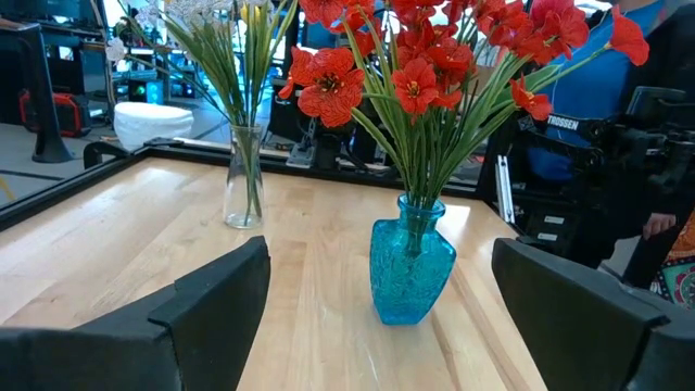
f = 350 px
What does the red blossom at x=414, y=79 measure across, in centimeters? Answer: 2.7 centimeters.
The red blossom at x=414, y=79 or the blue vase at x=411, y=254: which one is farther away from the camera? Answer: The blue vase.
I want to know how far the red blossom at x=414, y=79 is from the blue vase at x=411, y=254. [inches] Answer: 6.2 inches.
